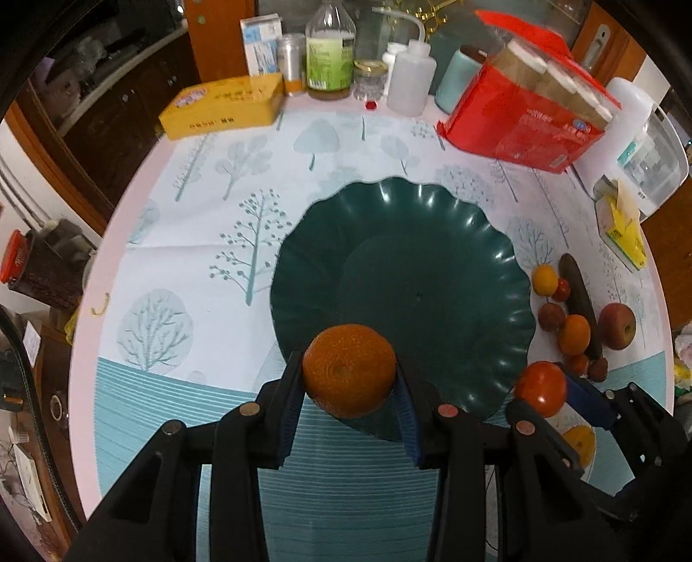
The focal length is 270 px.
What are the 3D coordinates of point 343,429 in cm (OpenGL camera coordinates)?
(-0.1, -10.9, -19.4)

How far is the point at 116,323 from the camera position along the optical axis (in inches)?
8.07

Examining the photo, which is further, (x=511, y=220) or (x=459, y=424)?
(x=511, y=220)

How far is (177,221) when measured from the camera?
0.252m

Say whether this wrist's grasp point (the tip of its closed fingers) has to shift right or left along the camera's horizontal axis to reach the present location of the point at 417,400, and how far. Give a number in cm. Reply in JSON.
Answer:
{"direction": "right", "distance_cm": 2.6}

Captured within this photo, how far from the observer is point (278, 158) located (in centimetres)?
29.2

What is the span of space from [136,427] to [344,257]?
10.42 inches

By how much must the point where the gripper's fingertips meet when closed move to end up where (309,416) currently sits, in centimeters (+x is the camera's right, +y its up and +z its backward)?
(-2.8, -6.4, -6.5)

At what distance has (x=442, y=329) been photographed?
224 millimetres

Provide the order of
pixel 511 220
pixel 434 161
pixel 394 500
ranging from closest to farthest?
pixel 394 500, pixel 511 220, pixel 434 161

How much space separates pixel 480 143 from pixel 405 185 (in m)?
0.177

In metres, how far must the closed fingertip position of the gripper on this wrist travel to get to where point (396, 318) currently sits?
0.105

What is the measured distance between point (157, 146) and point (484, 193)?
500mm

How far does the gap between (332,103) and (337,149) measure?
5.07 inches

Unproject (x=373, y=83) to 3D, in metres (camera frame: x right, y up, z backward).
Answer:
(0.046, 0.338, -0.328)

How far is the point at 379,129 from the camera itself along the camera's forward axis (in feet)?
1.075

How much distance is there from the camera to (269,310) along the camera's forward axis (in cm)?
22.5

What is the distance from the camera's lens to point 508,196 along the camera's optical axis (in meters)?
0.303

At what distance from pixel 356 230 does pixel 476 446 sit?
0.218 m

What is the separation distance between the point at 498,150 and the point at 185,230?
43.5cm

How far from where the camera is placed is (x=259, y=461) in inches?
2.59

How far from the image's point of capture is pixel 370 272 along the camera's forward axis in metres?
0.238

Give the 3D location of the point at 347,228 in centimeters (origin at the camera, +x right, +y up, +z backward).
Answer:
(0.3, 6.1, -24.7)

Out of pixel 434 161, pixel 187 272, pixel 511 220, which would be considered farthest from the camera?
pixel 434 161

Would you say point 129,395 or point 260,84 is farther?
point 260,84

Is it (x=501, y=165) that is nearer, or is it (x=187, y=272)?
(x=187, y=272)

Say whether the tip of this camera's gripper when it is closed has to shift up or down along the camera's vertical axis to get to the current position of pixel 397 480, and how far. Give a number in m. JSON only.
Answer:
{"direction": "down", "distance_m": 0.123}
